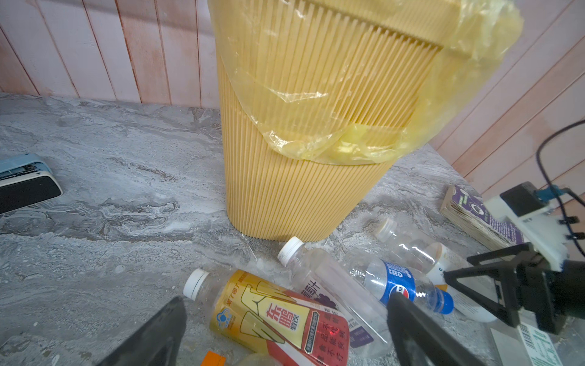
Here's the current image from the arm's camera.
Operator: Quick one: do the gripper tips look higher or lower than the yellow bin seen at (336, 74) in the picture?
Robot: lower
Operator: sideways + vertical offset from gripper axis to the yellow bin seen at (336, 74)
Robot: right: 3.6 cm / up: 9.0 cm
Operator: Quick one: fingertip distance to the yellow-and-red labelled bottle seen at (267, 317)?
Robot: 13.3 cm
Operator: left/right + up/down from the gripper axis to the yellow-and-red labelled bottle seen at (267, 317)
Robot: left: 1.8 cm / down: 11.2 cm
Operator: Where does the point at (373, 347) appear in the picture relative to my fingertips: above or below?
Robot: below
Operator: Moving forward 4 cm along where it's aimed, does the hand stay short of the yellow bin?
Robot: yes
